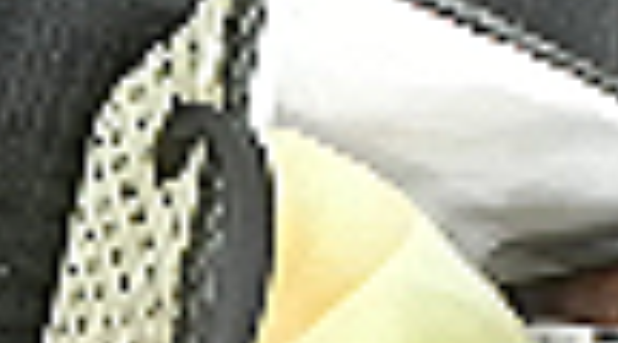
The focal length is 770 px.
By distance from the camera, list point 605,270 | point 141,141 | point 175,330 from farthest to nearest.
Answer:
point 605,270, point 141,141, point 175,330

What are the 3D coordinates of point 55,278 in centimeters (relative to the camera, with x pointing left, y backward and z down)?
(13.0, -38.0, 5.4)

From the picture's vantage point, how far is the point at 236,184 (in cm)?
21.1

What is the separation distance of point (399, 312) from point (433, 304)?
16 mm

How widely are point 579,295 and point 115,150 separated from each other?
278mm

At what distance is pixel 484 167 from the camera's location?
1.389ft

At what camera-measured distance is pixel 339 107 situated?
1.254 ft

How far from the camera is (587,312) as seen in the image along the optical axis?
451mm

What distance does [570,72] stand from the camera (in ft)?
1.16

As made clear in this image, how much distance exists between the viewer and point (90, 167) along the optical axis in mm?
383

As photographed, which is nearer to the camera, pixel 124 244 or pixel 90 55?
pixel 124 244

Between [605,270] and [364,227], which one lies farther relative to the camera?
[605,270]

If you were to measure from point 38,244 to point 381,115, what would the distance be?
18.4 centimetres

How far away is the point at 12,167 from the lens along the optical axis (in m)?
0.38

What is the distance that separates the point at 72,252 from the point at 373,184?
0.488ft

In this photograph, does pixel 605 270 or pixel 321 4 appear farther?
pixel 605 270

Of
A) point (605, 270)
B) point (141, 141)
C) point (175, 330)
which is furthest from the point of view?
point (605, 270)

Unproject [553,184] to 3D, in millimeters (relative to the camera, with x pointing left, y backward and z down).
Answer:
(-129, -435, 8)

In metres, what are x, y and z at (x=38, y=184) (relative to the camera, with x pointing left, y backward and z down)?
(0.140, -0.388, 0.006)

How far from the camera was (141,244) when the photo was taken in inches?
11.92

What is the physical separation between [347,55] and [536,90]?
0.277 ft

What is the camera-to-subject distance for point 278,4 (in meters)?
0.28
